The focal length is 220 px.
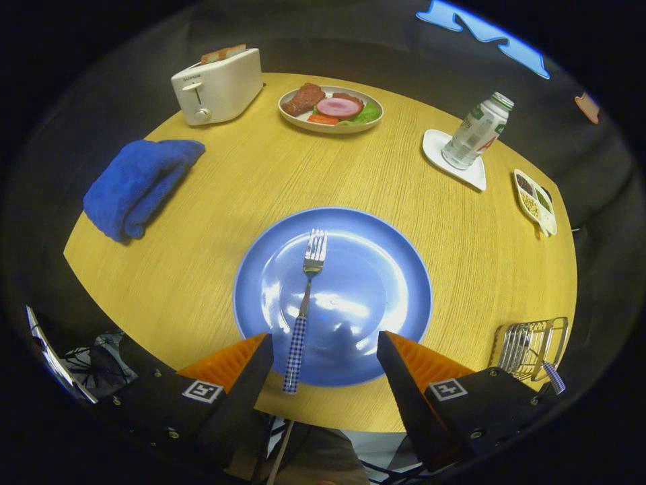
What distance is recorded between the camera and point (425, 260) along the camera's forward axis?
26.3 centimetres

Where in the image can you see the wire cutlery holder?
(531,345)

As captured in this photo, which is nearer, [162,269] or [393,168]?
[162,269]

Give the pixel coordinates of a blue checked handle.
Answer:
[554,377]

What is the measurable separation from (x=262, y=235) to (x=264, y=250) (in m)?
0.02

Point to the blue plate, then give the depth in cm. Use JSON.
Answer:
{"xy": [390, 269], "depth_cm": 24.4}

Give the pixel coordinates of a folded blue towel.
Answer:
(138, 185)

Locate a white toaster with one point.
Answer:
(219, 86)

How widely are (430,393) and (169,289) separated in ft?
0.97

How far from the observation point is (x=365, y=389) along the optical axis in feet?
0.64

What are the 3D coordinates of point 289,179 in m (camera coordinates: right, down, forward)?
(-0.049, -0.104, 0.304)

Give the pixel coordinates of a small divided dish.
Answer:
(536, 201)

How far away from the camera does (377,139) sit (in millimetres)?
356

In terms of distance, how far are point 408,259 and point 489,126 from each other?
277mm

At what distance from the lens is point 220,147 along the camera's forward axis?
333 millimetres

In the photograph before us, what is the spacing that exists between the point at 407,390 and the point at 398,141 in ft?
1.39

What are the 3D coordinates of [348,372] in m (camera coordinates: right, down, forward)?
(0.026, 0.152, 0.187)

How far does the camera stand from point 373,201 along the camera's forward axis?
11.59 inches

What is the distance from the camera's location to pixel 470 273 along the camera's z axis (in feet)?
0.84

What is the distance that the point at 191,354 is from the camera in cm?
19.8

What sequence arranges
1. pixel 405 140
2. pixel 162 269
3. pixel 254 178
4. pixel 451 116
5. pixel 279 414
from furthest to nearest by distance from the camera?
pixel 451 116, pixel 405 140, pixel 254 178, pixel 162 269, pixel 279 414

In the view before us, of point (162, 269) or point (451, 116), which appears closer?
point (162, 269)

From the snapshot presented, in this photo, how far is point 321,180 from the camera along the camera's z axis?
12.04 inches
